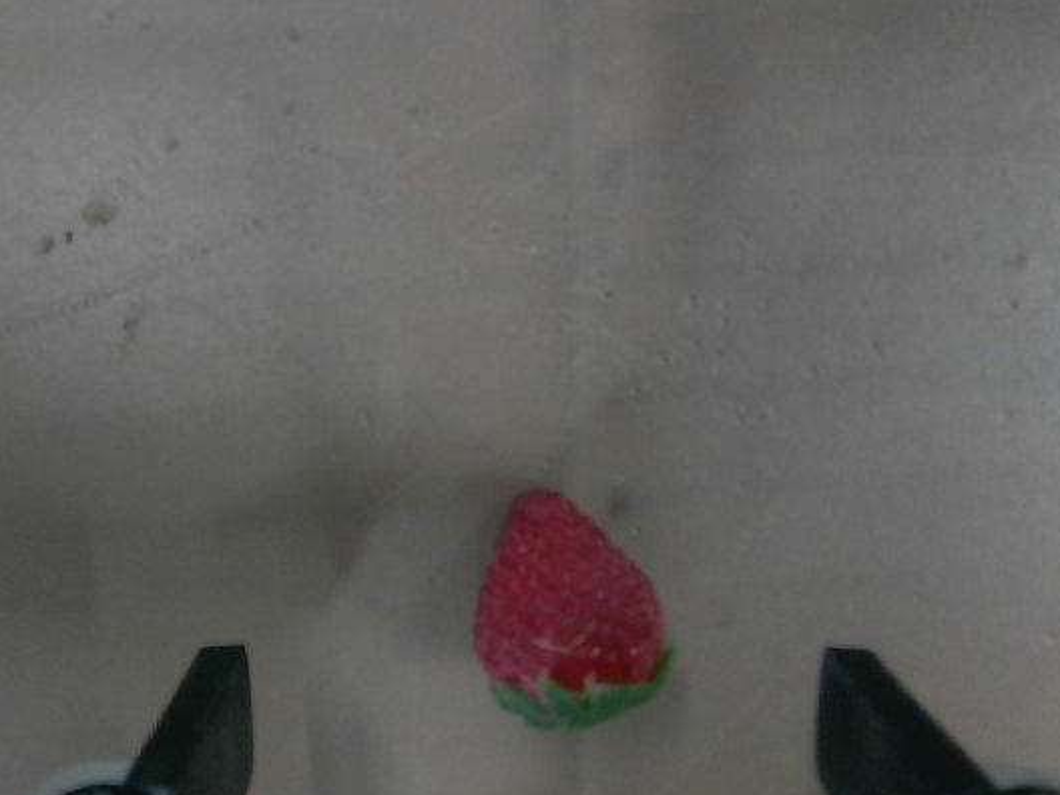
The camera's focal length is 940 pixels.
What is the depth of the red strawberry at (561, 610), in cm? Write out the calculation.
Actual span: about 4.1 cm
Edge pixels: (516, 499), (605, 718)
Span in pixels = sqrt((605 - 516)^2 + (718 - 499)^2) = 236 px
Distance from the camera = focal length * actual span / span in pixels = 940 * 4.1 / 236 = 16.3 cm
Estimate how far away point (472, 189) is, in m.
0.158
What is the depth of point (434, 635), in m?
0.179
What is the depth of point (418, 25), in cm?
15.0
